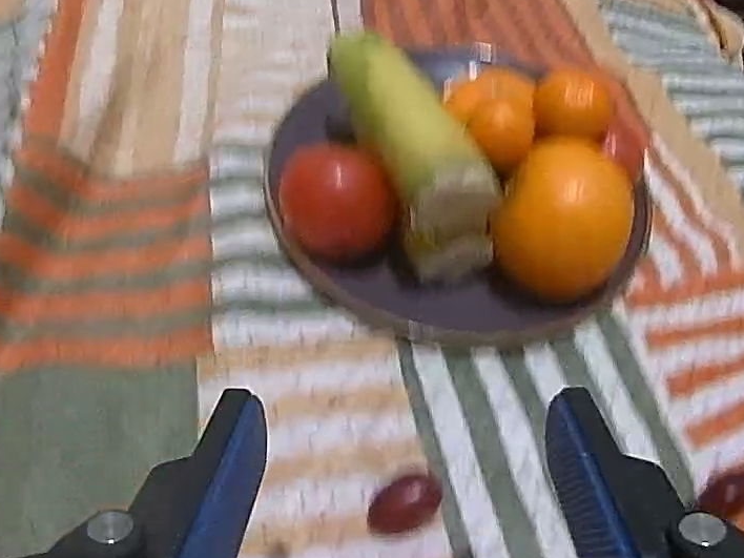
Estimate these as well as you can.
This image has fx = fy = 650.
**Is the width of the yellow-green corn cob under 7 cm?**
yes

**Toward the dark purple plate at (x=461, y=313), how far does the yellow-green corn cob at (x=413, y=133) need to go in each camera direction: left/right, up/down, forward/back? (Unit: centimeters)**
2 cm to the right / 7 cm down / 2 cm forward

